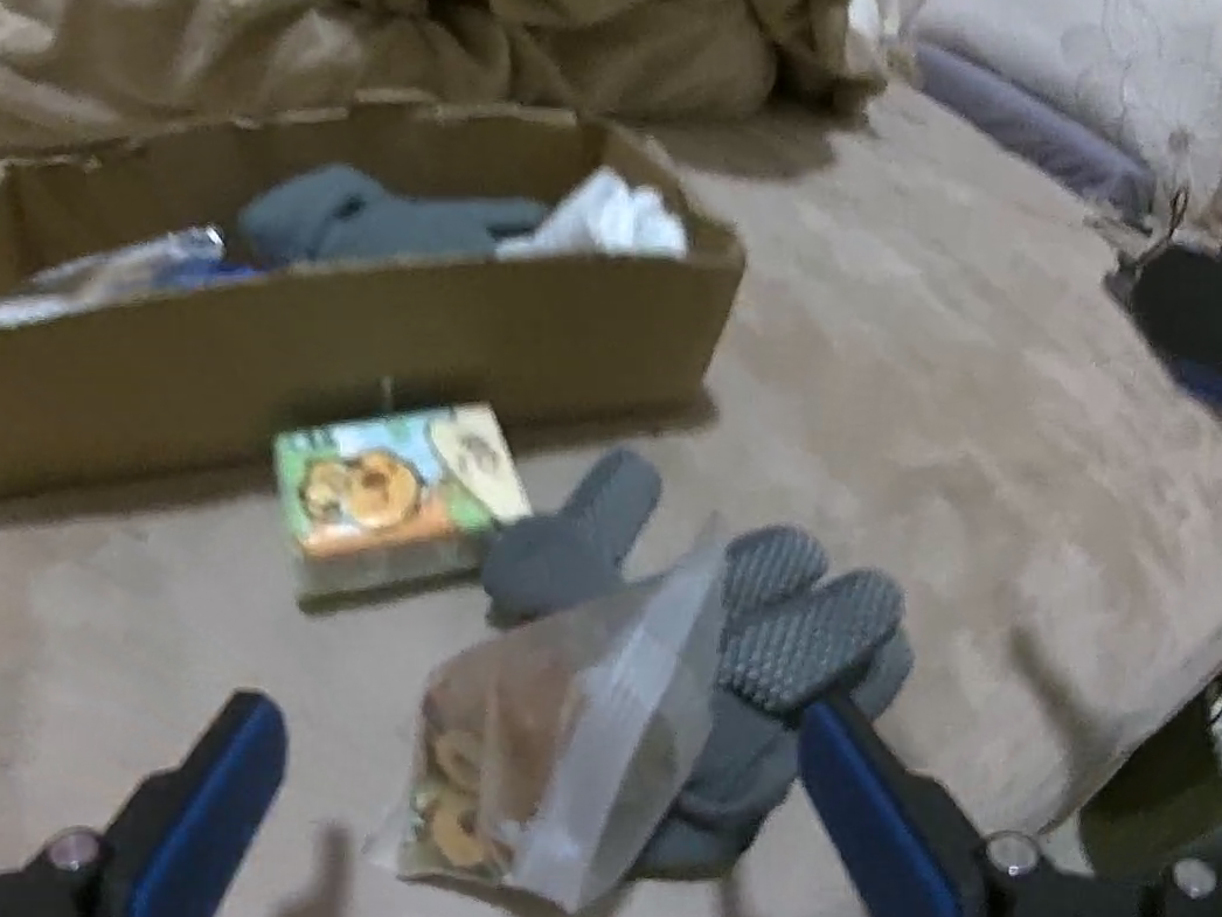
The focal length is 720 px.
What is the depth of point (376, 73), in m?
0.38
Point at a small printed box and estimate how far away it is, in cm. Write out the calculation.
Position in the image: (389, 500)
Opposite edges: (287, 518), (519, 476)
Apparent span = √((519 − 287)² + (518 − 476)²) = 236 px
True span ≈ 6.2 cm
Distance from the camera = focal length × true span / apparent span = 720 × 6.2 / 236 = 18.9 cm
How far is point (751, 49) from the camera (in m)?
0.51
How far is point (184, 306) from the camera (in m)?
0.16
